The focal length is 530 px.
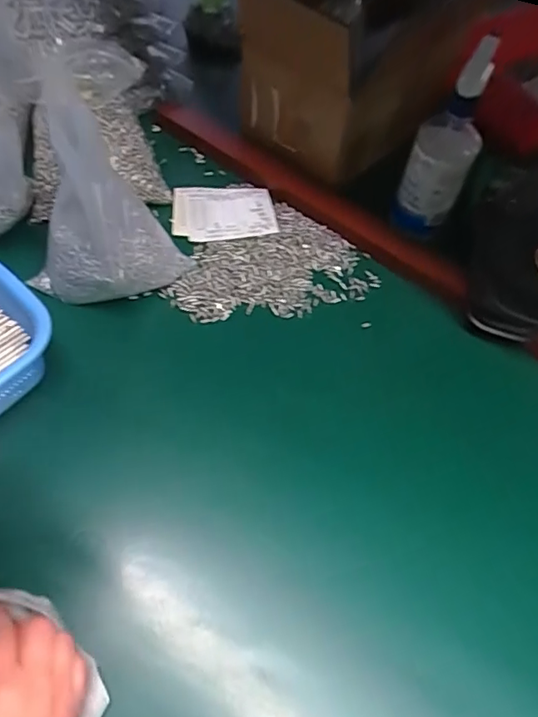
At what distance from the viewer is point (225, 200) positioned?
2.230ft

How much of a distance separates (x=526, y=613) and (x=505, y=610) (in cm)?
2.3

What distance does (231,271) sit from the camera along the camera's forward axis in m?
0.620

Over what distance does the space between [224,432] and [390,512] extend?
0.216 meters

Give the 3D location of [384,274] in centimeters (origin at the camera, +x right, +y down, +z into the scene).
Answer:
(13.8, -10.1, 63.7)

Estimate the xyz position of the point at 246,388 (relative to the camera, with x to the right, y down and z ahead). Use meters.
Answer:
(-0.025, 0.033, 0.594)

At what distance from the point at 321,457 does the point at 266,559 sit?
13.9 cm

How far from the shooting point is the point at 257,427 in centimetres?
59.1

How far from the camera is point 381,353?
0.590 m

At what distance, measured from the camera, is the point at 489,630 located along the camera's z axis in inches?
24.33

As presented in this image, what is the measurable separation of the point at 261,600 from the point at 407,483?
0.218 m

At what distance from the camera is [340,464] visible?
59.8cm

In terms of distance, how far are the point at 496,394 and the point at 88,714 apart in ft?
1.586

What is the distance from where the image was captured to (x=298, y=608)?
24.81 inches

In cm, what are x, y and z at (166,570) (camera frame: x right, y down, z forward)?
(-11.5, 23.8, 60.0)

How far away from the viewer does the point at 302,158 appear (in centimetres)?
72.3

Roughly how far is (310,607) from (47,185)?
1.928 ft

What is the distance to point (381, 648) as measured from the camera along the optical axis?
62.8 cm
